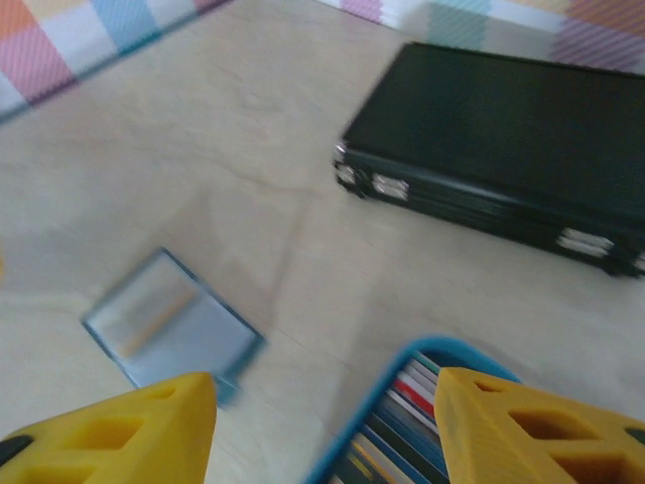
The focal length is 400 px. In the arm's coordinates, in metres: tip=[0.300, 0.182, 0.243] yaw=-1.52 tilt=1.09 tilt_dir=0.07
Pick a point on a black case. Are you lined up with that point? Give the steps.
Black case: at (504, 141)
Where the gripper would land, going straight down: below the image
Error right in the image ≈ 0.160 m
Error up in the image ≈ 0.260 m
Image right, in the arm's axes = (cos(yaw), sin(yaw)) = (cos(-1.52), sin(-1.52)) = (0.051, -0.999)
Image up, in the arm's axes = (-sin(yaw), cos(yaw)) = (0.999, 0.051)
Move = error right × image right + error up × image up = 0.160 × (0.051, -0.999) + 0.260 × (0.999, 0.051) = (0.268, -0.147) m
Target = tip + move = (0.300, 0.182) + (0.268, -0.147) = (0.568, 0.035) m
Distance to move = √(0.268² + (-0.147)²) = 0.306 m
Lined up (within 0.02 m)? 0.306 ≥ 0.02, so no
